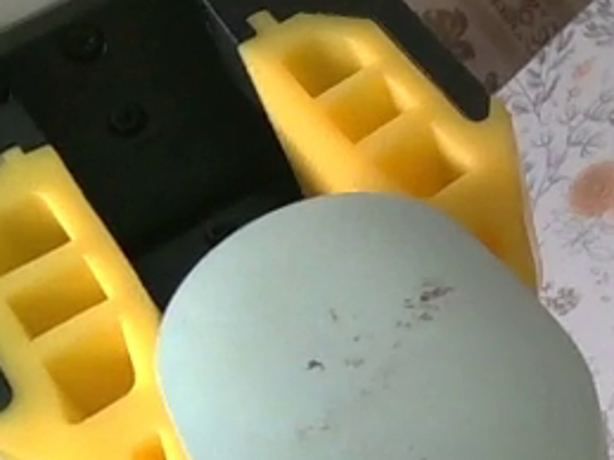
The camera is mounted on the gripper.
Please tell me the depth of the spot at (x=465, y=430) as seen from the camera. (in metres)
0.088 m.
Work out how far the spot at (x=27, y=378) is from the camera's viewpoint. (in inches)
4.8 in.
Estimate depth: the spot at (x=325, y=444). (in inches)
3.7 in.
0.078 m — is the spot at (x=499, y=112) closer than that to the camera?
No.
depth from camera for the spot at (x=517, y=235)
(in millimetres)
127 mm.
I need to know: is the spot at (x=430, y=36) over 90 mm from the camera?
Yes.
